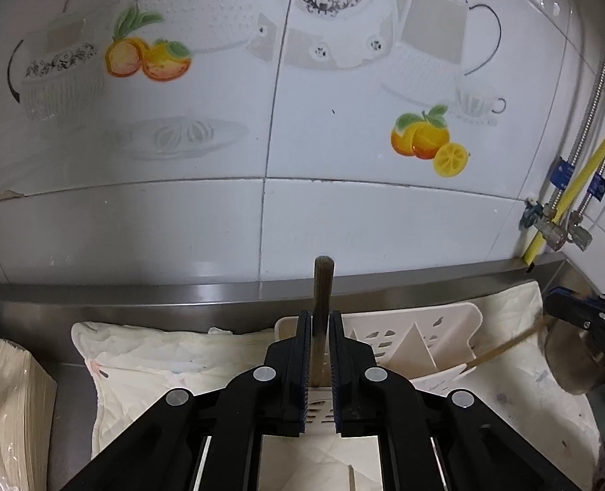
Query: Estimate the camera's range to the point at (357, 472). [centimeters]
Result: about 21.9 cm
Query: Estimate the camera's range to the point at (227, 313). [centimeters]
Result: about 25.4 cm
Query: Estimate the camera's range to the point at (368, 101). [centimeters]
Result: about 19.2 cm
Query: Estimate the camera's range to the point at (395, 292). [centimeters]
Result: about 30.6 cm
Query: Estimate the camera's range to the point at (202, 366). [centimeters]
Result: about 26.0 cm
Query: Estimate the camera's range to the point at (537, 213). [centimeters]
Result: about 30.4 cm
